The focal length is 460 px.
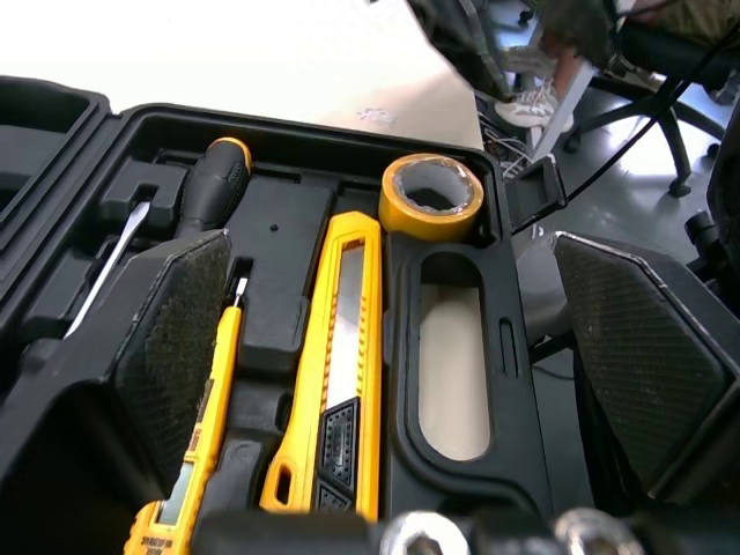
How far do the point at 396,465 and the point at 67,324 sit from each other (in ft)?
0.413

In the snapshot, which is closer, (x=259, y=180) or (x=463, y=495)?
(x=463, y=495)

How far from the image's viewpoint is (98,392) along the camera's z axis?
0.054 m

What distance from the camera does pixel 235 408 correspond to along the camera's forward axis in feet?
0.508

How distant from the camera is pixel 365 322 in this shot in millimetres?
179

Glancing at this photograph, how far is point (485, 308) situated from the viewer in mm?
185

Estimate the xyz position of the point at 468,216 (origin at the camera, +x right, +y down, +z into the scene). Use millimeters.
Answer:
(44, -26, 202)

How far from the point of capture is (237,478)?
139mm

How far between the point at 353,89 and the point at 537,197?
0.190 m

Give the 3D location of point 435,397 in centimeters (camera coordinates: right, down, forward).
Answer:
(2.5, 4.6, 17.2)

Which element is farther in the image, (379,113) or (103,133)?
(379,113)

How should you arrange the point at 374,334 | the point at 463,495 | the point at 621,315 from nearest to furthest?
the point at 621,315 → the point at 463,495 → the point at 374,334

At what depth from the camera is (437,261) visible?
20.0cm

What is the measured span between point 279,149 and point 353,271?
8.4cm

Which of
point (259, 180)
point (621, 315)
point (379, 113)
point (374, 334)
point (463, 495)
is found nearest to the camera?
point (621, 315)

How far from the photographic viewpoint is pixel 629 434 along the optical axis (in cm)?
7.3

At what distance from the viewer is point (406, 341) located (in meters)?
0.174

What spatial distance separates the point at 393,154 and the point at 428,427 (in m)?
0.138

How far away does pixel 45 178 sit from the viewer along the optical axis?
0.196 metres

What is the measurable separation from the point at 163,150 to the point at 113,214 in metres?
0.053

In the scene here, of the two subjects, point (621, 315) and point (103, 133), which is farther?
point (103, 133)

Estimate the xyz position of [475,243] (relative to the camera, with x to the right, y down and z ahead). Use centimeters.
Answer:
(4.9, -1.5, 21.1)

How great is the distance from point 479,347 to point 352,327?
0.054m
